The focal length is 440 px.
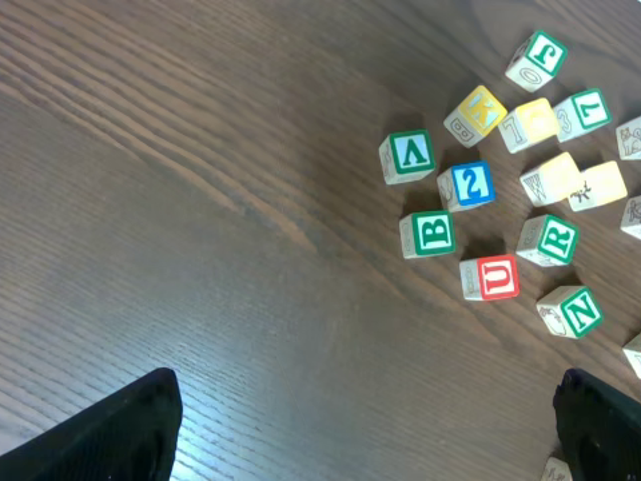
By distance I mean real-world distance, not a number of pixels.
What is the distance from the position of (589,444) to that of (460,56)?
0.340m

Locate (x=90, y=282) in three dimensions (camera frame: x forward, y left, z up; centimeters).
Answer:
(30.2, 15.1, -2.8)

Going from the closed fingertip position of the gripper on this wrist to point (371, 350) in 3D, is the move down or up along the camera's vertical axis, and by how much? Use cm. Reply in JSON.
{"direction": "down", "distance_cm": 4.7}

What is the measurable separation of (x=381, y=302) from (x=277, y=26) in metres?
0.224

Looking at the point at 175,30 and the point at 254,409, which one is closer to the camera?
the point at 254,409

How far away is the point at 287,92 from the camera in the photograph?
330mm

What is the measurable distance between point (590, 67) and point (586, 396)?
1.274 feet

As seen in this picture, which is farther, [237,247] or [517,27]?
[517,27]

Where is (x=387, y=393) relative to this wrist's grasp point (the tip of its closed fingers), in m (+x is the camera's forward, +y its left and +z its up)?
(0.217, -0.041, -0.078)

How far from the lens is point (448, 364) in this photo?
1.046 ft

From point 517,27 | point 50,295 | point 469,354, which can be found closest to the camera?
point 50,295

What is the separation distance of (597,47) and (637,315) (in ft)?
0.789

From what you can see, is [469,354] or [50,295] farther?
[469,354]

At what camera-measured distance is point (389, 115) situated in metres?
0.336

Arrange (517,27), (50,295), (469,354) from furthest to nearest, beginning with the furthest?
(517,27) > (469,354) > (50,295)

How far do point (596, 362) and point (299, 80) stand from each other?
326 millimetres

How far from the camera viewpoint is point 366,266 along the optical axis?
12.63 inches

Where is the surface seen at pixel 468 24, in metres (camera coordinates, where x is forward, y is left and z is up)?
(0.353, -0.124, 0.182)

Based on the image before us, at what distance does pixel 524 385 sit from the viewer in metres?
0.323

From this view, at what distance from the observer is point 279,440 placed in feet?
0.990

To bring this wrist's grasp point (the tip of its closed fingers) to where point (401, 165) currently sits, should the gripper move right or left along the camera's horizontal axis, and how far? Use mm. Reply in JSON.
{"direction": "right", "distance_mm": 48}

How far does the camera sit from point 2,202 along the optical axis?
0.991 feet

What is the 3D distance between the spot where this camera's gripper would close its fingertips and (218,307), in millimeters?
227

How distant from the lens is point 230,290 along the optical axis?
310 millimetres

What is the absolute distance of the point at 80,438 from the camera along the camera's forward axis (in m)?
0.071

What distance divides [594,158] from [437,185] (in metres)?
0.150

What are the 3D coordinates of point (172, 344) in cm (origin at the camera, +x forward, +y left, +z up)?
(30.2, 9.8, -7.0)
